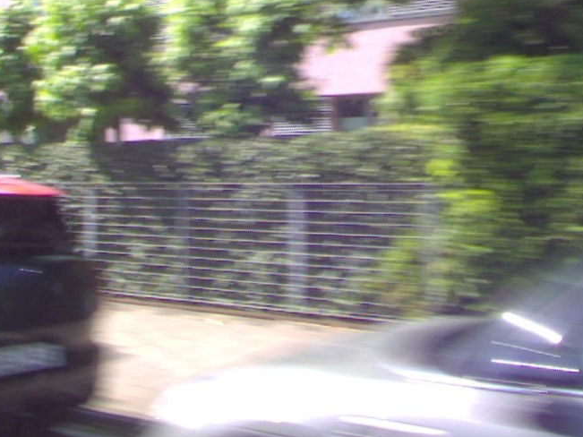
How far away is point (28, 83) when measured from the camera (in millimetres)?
11328

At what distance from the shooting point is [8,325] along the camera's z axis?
4.42 m

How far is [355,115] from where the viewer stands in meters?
18.6

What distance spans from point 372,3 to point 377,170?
184 centimetres

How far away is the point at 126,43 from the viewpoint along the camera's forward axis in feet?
33.5

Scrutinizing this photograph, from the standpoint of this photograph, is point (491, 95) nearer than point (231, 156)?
Yes

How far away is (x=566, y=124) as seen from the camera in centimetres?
673

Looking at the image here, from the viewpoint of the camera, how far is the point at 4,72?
1141 centimetres

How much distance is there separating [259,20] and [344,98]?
26.1 feet

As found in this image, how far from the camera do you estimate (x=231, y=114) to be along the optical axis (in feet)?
30.1

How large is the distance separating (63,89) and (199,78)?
1.71 metres

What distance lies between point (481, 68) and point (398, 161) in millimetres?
1105

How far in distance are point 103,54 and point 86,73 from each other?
0.42 metres

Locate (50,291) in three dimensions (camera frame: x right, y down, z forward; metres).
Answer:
(-1.24, 0.36, 4.63)

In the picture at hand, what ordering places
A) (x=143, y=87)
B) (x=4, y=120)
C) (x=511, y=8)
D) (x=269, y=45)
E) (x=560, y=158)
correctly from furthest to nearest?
(x=4, y=120), (x=143, y=87), (x=511, y=8), (x=269, y=45), (x=560, y=158)

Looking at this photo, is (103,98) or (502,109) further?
(103,98)

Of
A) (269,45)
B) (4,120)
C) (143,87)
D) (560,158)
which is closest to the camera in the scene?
(560,158)

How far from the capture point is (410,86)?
8.38m

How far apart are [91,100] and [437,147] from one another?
170 inches

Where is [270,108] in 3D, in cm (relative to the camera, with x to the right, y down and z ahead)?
(-22, -113, 937)

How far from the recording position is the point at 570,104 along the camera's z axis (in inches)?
266

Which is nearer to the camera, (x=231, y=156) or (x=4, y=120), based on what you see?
(x=231, y=156)

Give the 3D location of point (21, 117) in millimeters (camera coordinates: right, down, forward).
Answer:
(-3680, -1333, 12165)
